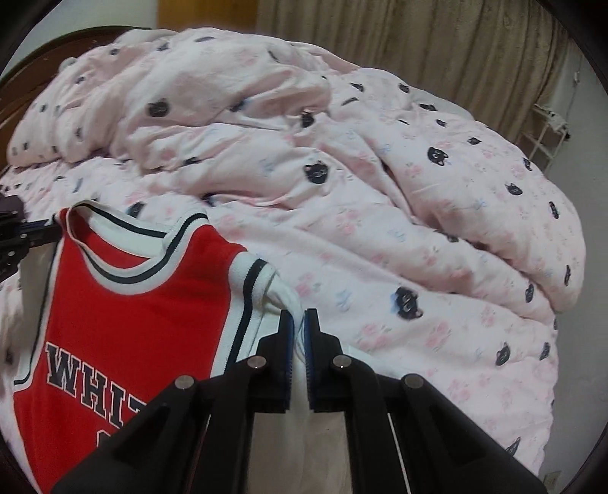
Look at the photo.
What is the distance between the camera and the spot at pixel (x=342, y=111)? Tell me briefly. The spot at pixel (x=342, y=111) lies at roughly 29.7 cm from the camera.
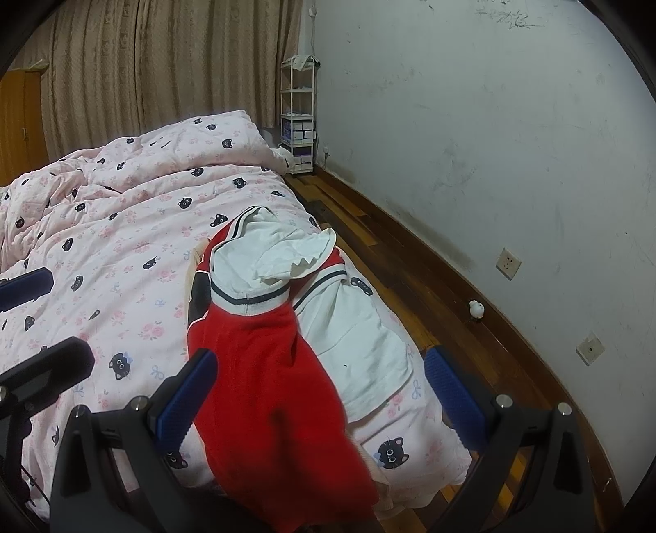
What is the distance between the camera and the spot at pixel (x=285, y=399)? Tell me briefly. The spot at pixel (x=285, y=399) lies at roughly 16.3 cm from the camera.
